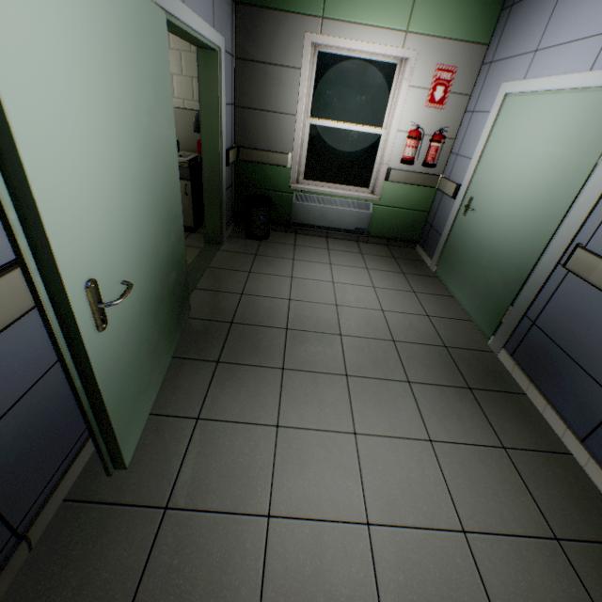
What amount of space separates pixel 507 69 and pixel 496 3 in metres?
0.91

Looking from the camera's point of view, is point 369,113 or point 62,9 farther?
point 369,113

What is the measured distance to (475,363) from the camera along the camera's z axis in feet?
8.79

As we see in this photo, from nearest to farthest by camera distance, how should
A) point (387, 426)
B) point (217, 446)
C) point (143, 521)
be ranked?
point (143, 521)
point (217, 446)
point (387, 426)

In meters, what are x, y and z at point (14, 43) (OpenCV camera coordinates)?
(-0.69, -0.62, 0.72)

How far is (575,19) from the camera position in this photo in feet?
7.92

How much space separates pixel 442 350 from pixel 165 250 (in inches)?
97.0

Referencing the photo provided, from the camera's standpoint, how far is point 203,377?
216 centimetres

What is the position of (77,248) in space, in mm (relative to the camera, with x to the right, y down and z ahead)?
(-758, -177, 1021)

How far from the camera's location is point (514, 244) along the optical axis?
9.10 ft

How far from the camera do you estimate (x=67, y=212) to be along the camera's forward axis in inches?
37.6

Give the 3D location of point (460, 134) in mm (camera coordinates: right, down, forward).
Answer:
(2110, -2210, 3984)

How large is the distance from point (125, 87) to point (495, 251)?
127 inches

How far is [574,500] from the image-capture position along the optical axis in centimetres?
175

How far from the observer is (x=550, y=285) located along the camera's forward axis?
2.35 meters

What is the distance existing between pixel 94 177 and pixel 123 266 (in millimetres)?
405

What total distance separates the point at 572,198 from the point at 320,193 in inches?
118

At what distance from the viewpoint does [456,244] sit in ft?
12.3

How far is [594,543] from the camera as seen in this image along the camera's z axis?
1574 millimetres

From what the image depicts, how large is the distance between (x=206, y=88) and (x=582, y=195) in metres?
3.47

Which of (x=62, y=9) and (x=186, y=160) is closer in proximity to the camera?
(x=62, y=9)

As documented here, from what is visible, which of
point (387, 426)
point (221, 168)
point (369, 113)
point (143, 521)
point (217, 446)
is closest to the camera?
point (143, 521)

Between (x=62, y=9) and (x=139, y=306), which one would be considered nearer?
(x=62, y=9)
